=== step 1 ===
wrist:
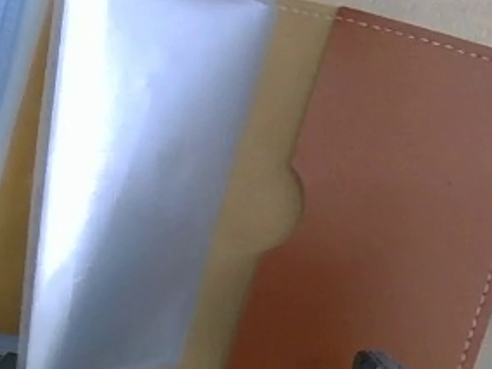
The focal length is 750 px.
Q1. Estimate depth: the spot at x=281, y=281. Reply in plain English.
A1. It's roughly 185 millimeters from the lens.

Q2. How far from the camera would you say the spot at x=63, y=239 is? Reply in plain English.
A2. Approximately 150 millimeters.

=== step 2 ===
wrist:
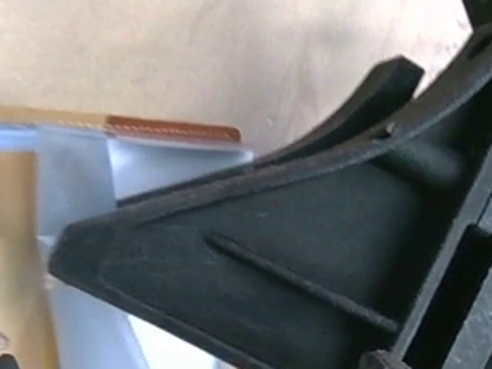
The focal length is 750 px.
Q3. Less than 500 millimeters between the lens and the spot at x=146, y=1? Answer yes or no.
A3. Yes

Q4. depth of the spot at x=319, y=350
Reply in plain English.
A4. Depth: 171 millimeters.

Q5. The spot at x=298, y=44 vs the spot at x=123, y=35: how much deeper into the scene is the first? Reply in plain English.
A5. About 78 millimeters.

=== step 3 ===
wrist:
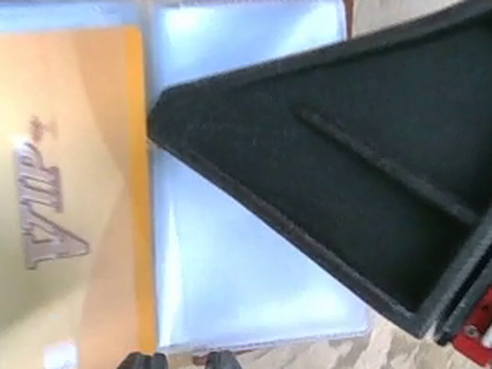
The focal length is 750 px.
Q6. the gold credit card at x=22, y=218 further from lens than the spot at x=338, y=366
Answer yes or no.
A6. No

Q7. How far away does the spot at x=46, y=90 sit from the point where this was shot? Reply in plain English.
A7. Roughly 161 millimeters from the viewpoint.

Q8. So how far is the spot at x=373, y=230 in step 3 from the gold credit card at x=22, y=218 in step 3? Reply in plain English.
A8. approx 76 millimeters

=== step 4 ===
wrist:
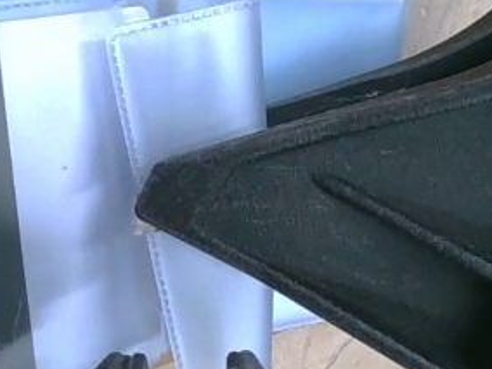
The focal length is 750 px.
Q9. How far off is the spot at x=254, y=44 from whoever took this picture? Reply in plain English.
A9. It's 154 millimeters away.

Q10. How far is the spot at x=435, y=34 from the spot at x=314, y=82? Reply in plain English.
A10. Around 86 millimeters, point to point.

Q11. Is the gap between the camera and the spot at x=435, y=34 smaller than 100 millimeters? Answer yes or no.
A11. No

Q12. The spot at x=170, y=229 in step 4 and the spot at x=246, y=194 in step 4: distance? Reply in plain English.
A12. roughly 17 millimeters

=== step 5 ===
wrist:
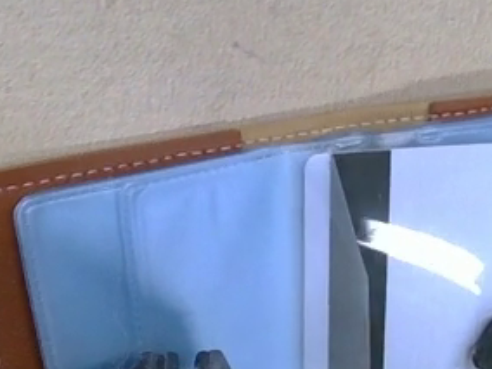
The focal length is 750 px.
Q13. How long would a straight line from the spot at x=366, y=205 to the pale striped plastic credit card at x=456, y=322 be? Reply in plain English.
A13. About 36 millimeters, straight-line.

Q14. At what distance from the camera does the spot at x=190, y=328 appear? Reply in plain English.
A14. 150 millimeters or so.

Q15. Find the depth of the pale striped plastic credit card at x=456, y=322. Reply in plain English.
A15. Depth: 168 millimeters.

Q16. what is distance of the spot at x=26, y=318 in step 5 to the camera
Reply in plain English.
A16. 139 millimeters, roughly.

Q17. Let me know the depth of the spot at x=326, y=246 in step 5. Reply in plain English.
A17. 157 millimeters, roughly.

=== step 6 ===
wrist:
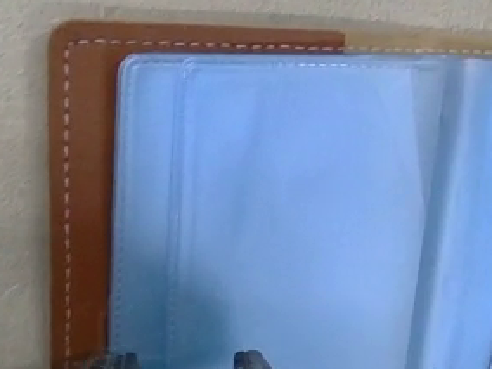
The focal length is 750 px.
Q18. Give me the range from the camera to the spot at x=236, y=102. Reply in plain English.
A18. It's 147 millimeters away.

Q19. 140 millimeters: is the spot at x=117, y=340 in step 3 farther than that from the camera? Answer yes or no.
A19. Yes

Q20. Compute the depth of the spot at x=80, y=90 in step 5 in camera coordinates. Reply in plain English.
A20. It's about 137 millimeters away.

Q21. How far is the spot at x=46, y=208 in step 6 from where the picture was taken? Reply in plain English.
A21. Somewhere near 143 millimeters.

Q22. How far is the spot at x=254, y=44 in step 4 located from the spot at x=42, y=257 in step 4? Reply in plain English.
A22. Looks like 63 millimeters.

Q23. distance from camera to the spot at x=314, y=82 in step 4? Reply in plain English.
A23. It's roughly 190 millimeters from the lens.

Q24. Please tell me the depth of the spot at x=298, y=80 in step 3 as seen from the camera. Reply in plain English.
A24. Somewhere near 154 millimeters.

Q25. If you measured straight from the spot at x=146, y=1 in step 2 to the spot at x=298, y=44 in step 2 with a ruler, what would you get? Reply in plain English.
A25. Straight line: 88 millimeters.

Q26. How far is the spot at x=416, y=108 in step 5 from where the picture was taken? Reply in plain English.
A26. It's about 168 millimeters away.

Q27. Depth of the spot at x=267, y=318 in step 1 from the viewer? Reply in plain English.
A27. I'd estimate 186 millimeters.

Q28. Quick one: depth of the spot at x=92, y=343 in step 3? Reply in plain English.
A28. It's about 179 millimeters away.

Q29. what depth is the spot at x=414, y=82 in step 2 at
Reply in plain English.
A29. 234 millimeters from the camera.

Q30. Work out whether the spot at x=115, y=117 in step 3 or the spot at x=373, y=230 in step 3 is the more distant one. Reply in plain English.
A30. It's the spot at x=115, y=117 in step 3.

